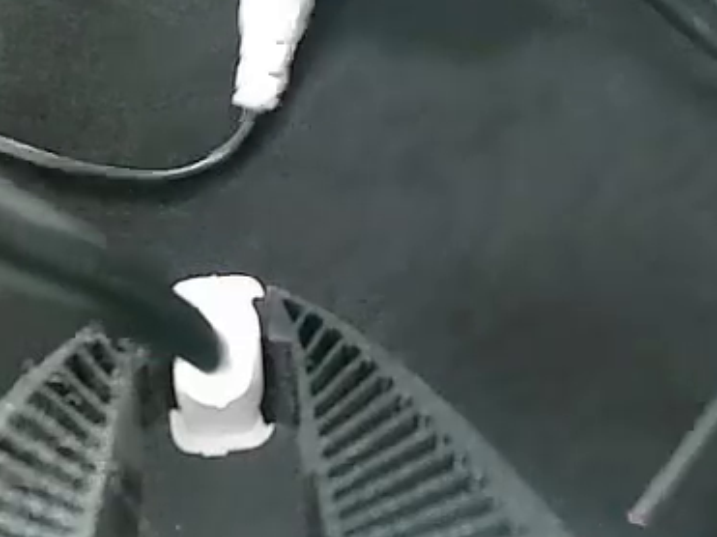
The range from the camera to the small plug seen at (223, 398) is 5 inches.
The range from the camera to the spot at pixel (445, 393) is 7 inches.
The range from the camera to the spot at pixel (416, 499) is 4 inches.
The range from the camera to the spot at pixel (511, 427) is 7 inches.
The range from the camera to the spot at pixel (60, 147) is 8 inches.
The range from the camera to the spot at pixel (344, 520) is 4 inches.
